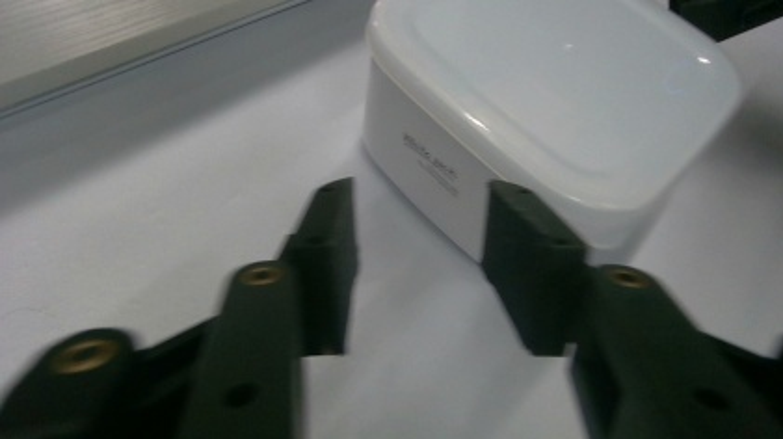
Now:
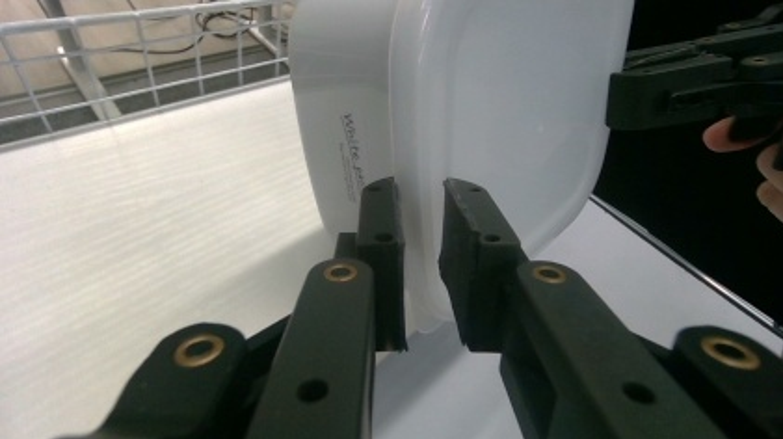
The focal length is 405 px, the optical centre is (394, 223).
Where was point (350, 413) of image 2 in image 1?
on the gripper
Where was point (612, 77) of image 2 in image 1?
moved
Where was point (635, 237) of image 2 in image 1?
out of view
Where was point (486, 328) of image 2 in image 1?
on the gripper
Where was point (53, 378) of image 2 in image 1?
out of view
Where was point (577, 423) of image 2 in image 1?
on the gripper
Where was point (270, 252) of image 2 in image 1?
out of view
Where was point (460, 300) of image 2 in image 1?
on the gripper
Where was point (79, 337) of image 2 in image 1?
out of view
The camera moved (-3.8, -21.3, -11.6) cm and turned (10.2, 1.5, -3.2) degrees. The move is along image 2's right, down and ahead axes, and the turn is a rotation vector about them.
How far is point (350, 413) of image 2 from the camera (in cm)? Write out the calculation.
Same point in image 1: it moves with the camera, so can't triangulate
Depth by eye ≈ 4.7 cm
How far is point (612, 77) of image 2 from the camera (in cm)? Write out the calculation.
Same point in image 1: it moved, so can't triangulate
Depth by eye ≈ 17.6 cm
